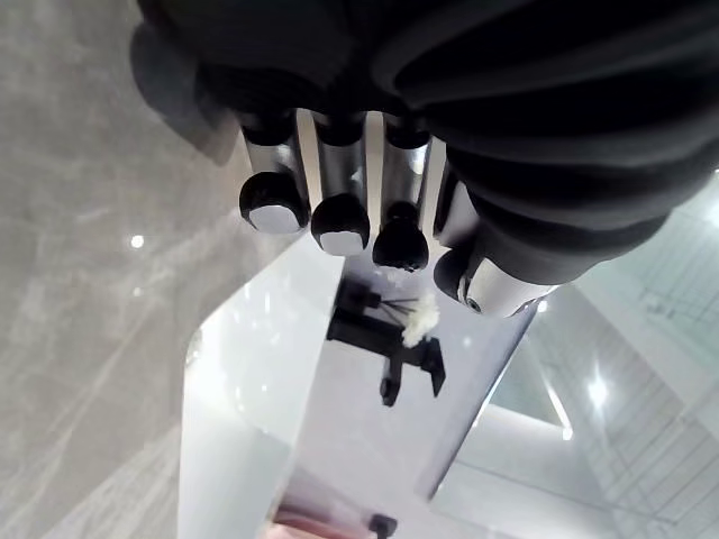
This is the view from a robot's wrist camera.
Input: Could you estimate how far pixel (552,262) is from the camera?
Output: I'd estimate 0.066 m.
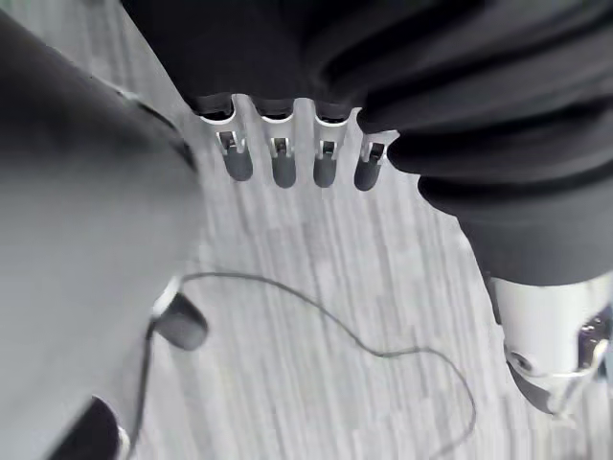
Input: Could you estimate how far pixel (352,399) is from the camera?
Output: I'd estimate 0.673 m.
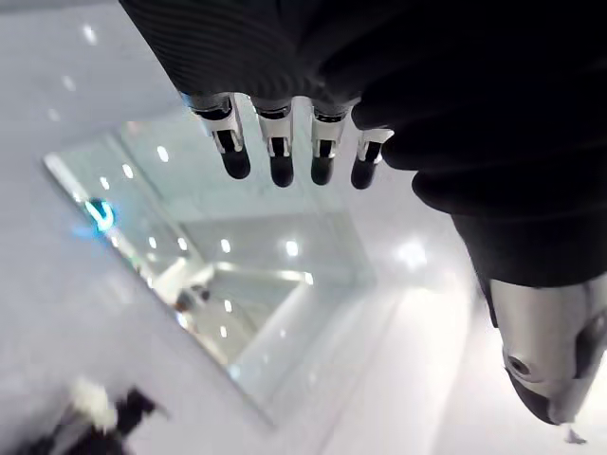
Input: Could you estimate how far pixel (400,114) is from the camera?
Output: I'd estimate 0.061 m.
